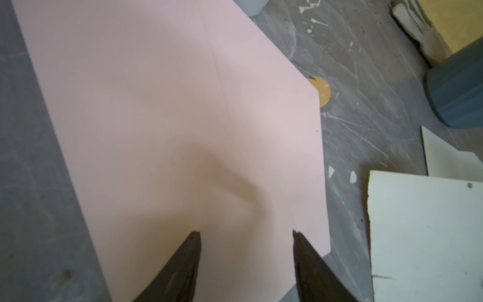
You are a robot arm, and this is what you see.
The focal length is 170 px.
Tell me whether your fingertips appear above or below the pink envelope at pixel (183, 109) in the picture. below
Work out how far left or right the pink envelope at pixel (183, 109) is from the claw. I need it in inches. left: 1.6 inches
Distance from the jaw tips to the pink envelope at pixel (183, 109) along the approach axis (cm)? about 4.8 centimetres
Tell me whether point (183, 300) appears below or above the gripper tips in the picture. below
